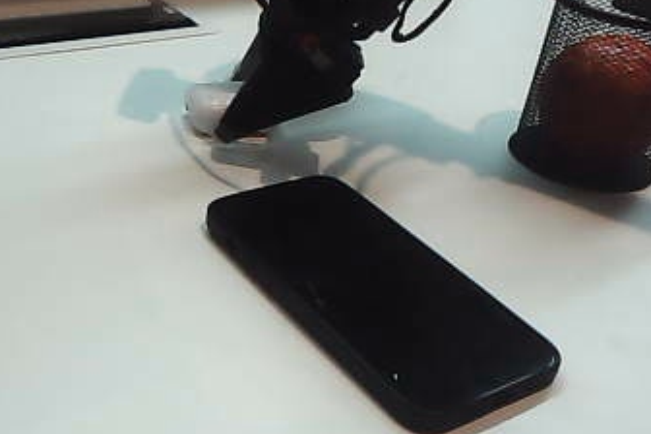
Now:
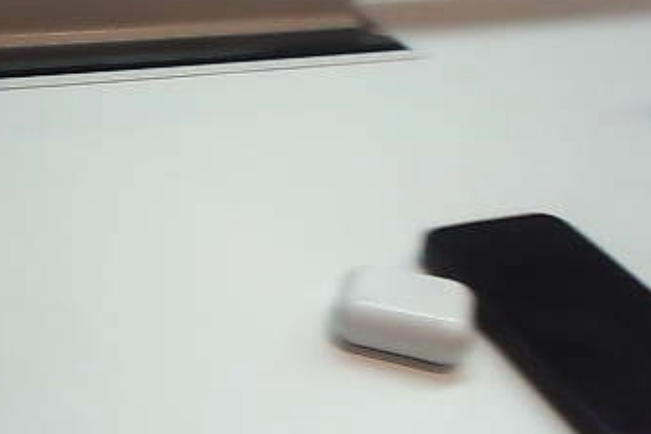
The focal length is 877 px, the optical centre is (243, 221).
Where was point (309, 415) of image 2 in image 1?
[96, 394]
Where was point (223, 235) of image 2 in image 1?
[8, 223]
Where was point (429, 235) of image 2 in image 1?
[209, 207]
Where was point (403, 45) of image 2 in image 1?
[193, 21]
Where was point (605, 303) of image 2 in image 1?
[376, 254]
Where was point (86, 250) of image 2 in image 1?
out of view
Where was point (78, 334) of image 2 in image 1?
out of view
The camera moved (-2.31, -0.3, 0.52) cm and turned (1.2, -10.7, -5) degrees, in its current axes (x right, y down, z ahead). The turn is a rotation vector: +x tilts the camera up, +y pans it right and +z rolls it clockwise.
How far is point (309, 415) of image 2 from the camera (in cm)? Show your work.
Match in image 1: (96, 394)
Lens distortion: small
Corrected for the turn = (96, 394) rotated by (-1.2, 10.7, 5) degrees = (246, 404)
Parallax in x = 246 − 309 = -63 px
Pixels from centre = 246 − 243 = 3 px
Depth = (focal length × move right − pixels from centre × move ahead) / parallax = (877 × (-2.31) − 3 × 0.52) / (-63) = (-2025.87 − 1.56) / (-63) = -2027.43 / (-63) = 32.2 cm
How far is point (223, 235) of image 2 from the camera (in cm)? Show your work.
Match in image 1: (8, 223)
Lens distortion: small
Corrected for the turn = (8, 223) rotated by (-1.2, 10.7, 5) degrees = (177, 228)
Parallax in x = 177 − 223 = -46 px
Pixels from centre = 177 − 243 = -66 px
Depth = (focal length × move right − pixels from centre × move ahead) / parallax = (877 × (-2.31) − (-66) × 0.52) / (-46) = (-2025.87 − (-34.32)) / (-46) = -1991.55 / (-46) = 43.3 cm
